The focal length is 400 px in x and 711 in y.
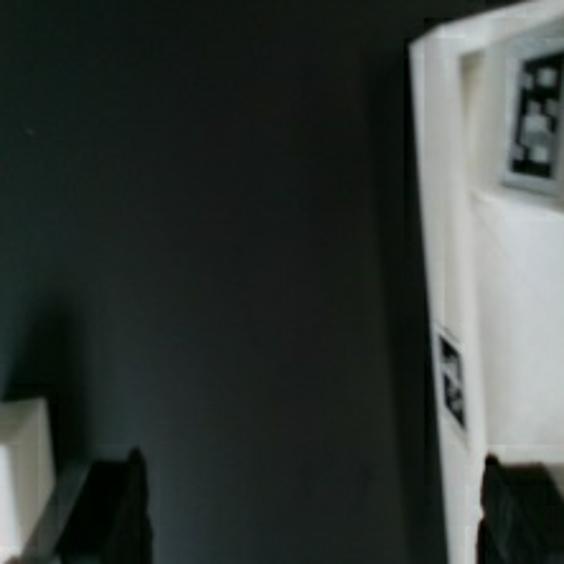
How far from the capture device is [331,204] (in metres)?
0.182

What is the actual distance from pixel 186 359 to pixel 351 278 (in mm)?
79

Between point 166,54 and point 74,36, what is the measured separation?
0.122 ft

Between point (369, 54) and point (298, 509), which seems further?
point (298, 509)

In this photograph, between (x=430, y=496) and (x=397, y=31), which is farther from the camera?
(x=430, y=496)

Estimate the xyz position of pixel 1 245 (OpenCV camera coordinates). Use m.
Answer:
(-0.121, -0.009, 0.175)

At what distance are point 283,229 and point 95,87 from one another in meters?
0.087

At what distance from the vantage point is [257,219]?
18.1 centimetres

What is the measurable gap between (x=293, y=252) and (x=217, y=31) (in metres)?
0.063

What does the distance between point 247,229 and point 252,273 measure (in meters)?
0.011

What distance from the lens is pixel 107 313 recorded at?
0.181m

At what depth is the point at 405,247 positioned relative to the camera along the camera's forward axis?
0.610 feet

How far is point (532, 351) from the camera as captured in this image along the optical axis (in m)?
0.193

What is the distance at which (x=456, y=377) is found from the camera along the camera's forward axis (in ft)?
0.566

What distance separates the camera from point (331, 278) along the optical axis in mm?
185

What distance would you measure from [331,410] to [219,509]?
60mm

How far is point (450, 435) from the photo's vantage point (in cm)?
18.6

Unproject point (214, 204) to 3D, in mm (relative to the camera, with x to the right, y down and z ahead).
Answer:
(-30, -19, 179)

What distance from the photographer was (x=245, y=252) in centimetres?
18.2

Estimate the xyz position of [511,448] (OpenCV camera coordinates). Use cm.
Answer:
(11.3, 4.6, 19.7)

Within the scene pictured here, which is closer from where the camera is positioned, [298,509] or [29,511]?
[29,511]
